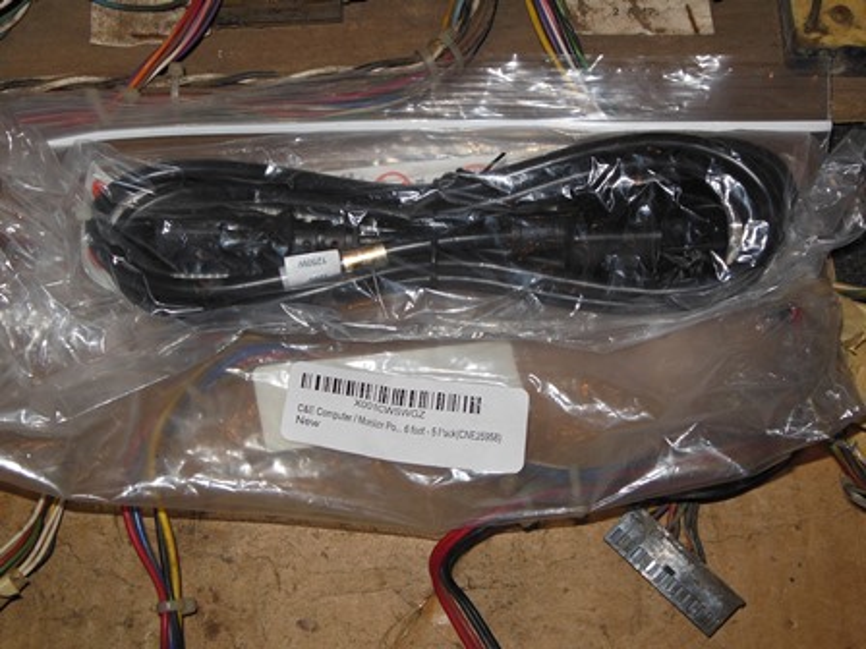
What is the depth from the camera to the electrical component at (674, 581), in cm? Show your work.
Opposite edges: (619, 519), (727, 620)
Physical size parallel to the image plane ≈ 3.9 cm
Apparent size = √((727 − 619)² + (620 − 519)²) = 148 px
Focal length ≈ 950 px
Distance from the camera = focal length × physical size / apparent size = 950 × 3.9 / 148 = 25.0 cm
